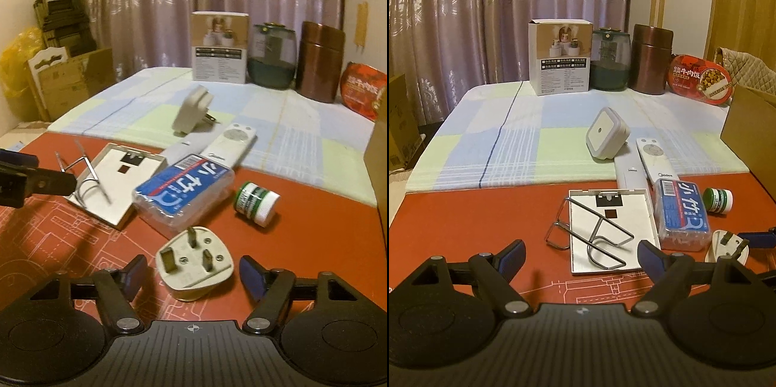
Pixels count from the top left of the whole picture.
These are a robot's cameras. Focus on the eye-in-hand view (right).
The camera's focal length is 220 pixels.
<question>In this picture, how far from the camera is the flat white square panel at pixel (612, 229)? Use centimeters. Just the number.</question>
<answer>22.0</answer>
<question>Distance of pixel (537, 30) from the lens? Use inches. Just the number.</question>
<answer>14.9</answer>
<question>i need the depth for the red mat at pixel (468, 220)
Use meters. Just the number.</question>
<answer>0.231</answer>
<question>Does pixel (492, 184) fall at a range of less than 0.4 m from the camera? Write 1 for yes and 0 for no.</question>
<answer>1</answer>
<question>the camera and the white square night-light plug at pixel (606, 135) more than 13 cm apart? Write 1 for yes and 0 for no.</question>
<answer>1</answer>
